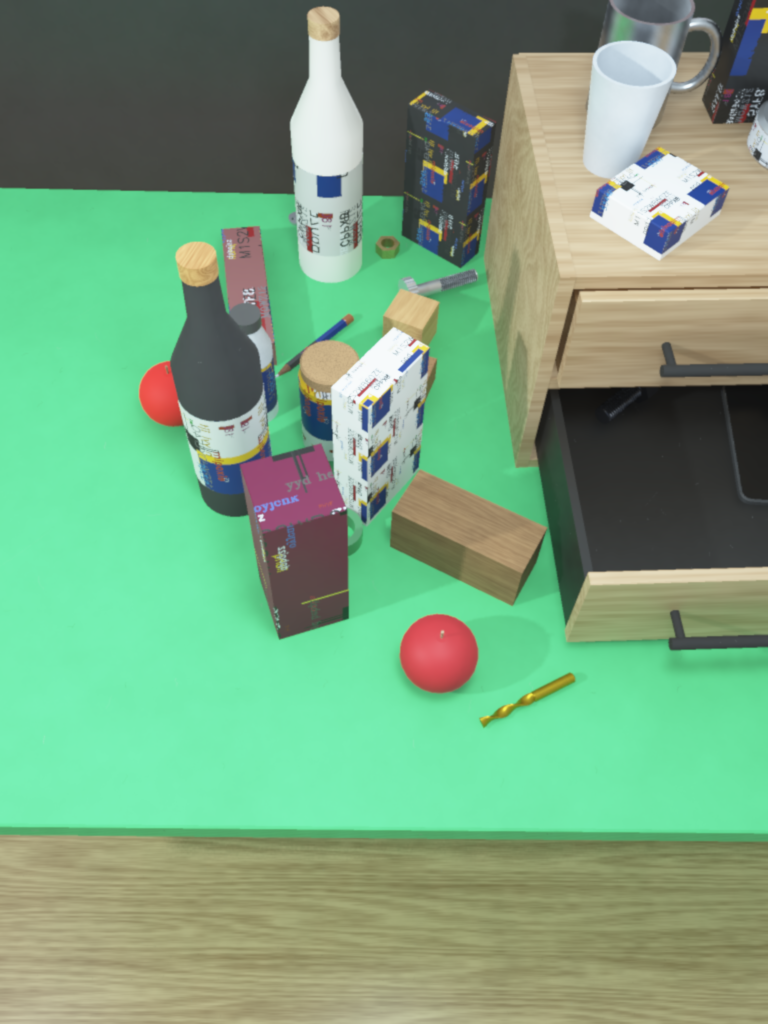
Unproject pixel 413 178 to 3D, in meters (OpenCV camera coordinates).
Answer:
(0.034, -0.386, 1.095)

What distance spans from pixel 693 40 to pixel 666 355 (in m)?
0.66

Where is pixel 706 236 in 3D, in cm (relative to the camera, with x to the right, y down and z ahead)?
(27.2, -23.2, 79.7)

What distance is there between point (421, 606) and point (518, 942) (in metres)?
0.83

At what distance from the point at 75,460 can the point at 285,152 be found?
644 mm

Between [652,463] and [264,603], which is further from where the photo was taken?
[652,463]

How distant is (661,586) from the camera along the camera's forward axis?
77.6 cm

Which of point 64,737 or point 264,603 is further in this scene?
point 264,603

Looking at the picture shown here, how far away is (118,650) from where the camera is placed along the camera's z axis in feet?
2.81

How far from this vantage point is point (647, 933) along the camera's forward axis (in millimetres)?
1475

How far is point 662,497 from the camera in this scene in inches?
37.26

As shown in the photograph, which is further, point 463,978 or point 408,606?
point 463,978

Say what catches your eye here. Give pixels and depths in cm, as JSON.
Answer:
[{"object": "nut", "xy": [387, 243], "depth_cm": 115.9}, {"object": "block", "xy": [412, 316], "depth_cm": 103.4}]

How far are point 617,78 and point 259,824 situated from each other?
2.290 ft

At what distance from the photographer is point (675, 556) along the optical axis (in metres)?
0.91

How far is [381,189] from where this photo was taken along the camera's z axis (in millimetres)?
1431

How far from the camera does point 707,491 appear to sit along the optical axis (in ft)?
3.12

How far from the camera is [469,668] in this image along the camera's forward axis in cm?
80.7
